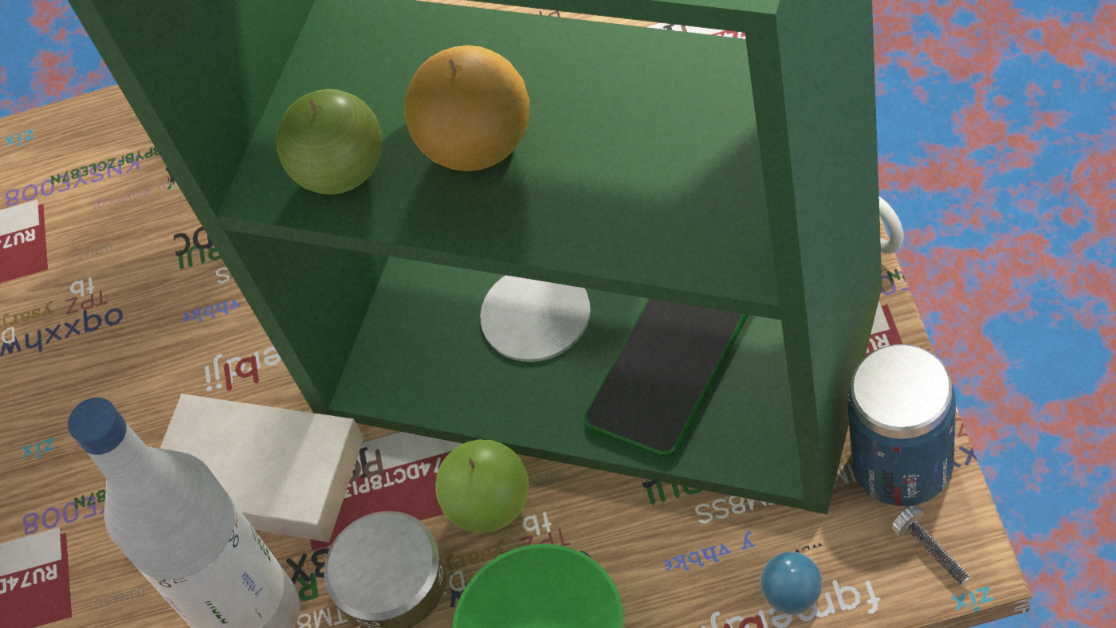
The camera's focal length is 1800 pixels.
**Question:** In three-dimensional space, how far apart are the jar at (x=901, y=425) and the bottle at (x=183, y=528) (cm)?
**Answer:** 47 centimetres.

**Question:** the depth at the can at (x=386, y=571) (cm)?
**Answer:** 128 centimetres.

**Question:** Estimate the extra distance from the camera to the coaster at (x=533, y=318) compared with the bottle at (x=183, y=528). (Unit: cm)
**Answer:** 25 centimetres.

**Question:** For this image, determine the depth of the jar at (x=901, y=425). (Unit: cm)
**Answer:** 118 centimetres.

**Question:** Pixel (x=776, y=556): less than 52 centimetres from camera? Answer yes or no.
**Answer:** No.

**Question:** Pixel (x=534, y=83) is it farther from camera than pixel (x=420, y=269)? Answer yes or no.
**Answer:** No.

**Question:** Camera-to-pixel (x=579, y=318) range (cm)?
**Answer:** 138 centimetres.

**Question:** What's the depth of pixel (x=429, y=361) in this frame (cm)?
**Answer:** 139 centimetres.

